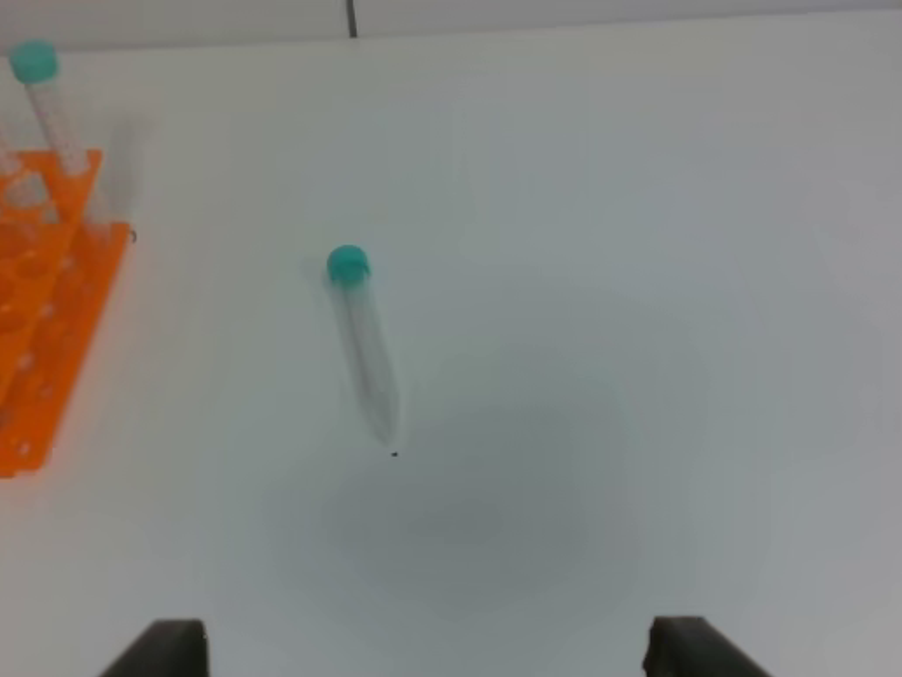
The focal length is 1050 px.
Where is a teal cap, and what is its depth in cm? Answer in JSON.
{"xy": [32, 60], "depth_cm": 47.7}
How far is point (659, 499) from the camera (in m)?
0.418
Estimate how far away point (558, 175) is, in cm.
55.8
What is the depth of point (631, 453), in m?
0.434
